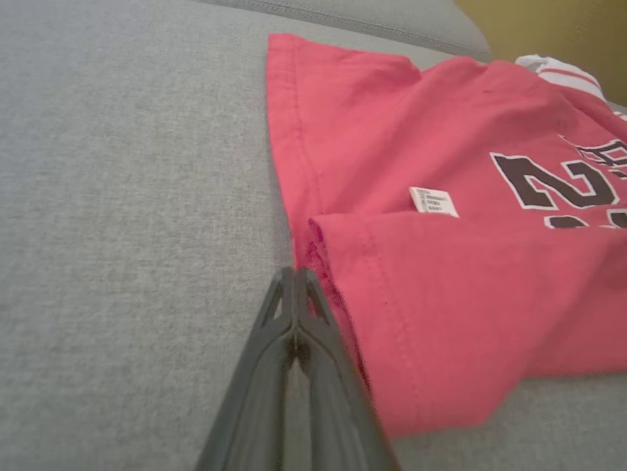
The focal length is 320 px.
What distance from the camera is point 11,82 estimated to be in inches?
5.88

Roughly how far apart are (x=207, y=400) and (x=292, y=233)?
66 millimetres

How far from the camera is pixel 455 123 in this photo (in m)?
0.203

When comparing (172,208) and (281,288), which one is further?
(172,208)

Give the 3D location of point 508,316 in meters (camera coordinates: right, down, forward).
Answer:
(0.068, 0.028, 0.113)

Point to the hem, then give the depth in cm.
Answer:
(340,274), 10.7 cm

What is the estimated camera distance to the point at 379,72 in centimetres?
22.5

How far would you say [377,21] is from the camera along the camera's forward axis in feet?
1.613

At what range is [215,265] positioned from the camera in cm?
11.7

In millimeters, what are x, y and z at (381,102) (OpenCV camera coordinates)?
(43, -85, 211)

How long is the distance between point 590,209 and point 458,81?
119 mm

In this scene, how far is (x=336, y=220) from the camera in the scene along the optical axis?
0.390 ft

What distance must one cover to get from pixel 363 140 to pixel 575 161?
0.518 feet

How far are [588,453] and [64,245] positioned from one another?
0.691 ft

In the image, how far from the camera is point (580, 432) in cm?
12.3

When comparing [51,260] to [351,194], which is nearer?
[51,260]

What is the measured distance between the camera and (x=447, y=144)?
0.187 metres

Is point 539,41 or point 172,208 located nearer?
point 172,208
